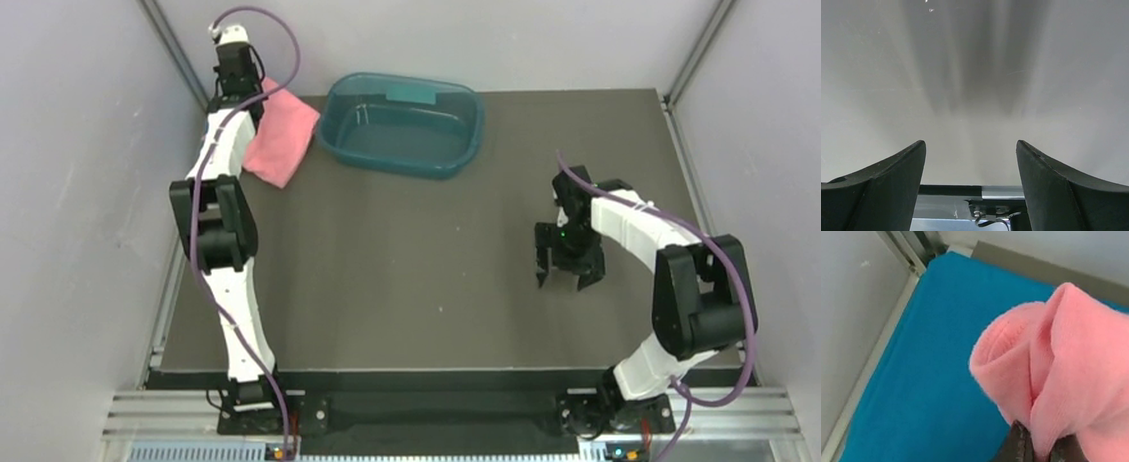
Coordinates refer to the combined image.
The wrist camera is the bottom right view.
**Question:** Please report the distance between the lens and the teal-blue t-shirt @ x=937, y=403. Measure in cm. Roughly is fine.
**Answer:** 31

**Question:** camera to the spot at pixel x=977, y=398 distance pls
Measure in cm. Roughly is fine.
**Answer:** 31

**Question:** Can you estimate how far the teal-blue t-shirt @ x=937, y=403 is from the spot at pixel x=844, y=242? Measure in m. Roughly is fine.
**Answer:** 0.13

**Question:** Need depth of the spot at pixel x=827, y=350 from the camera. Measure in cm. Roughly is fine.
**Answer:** 35

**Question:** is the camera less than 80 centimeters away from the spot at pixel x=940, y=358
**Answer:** yes

